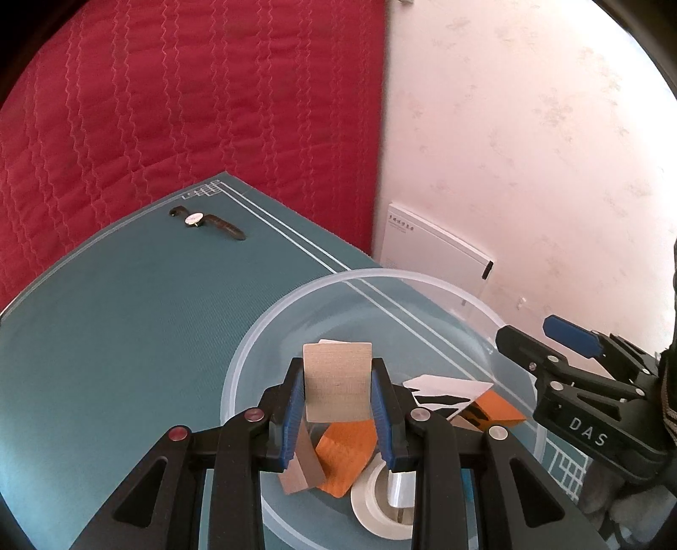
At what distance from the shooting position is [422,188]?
2.411 feet

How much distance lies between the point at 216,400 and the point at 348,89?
733 millimetres

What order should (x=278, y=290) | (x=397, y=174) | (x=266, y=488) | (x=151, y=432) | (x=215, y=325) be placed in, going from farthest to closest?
1. (x=397, y=174)
2. (x=278, y=290)
3. (x=215, y=325)
4. (x=151, y=432)
5. (x=266, y=488)

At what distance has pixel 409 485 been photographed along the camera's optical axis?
107 millimetres

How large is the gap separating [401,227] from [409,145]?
0.286 meters

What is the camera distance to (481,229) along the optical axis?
0.647 metres

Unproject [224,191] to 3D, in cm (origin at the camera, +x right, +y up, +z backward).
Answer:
(-20.8, 18.9, -40.7)

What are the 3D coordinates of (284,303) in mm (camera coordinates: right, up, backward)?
(-43, -4, -195)

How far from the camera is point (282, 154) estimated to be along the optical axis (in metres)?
0.543

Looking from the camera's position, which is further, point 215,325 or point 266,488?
point 215,325

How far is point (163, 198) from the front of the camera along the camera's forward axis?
406mm

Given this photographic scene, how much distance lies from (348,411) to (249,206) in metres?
0.350

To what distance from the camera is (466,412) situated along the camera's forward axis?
14.6 cm

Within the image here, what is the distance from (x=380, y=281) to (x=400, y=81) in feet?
2.381

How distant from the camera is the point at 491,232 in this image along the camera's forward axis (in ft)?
2.048

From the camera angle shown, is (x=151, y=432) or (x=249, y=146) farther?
(x=249, y=146)

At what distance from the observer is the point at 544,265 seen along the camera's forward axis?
1.747 ft
